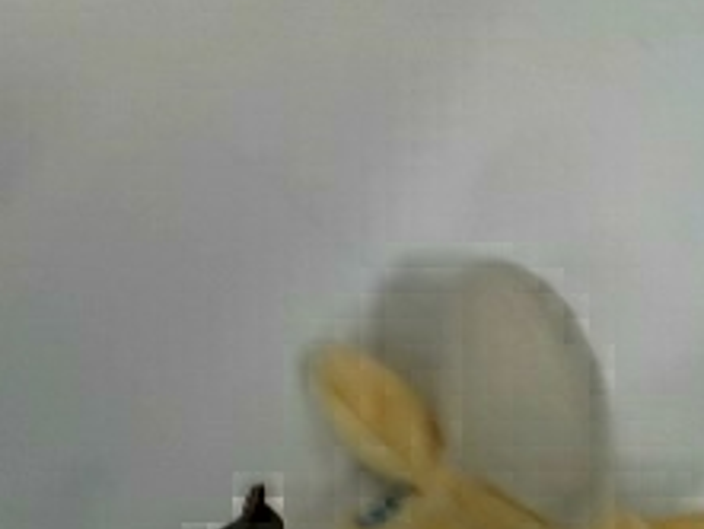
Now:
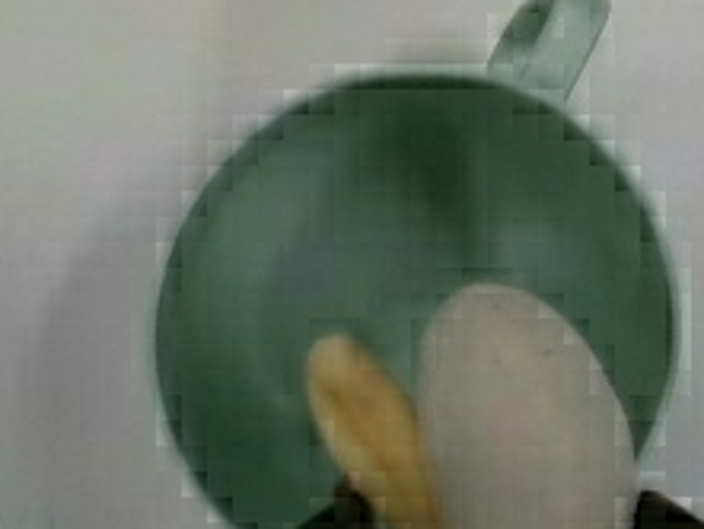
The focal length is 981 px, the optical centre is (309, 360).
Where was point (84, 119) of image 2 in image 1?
out of view
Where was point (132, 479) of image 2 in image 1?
out of view
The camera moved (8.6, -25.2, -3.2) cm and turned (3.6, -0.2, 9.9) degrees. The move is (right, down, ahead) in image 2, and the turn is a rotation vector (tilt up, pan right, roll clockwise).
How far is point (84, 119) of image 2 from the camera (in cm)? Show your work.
Match in image 1: out of view, so can't triangulate
Depth by eye ~ 28.5 cm
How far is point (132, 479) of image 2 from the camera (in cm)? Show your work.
Match in image 1: out of view, so can't triangulate
Depth by eye ~ 27.7 cm
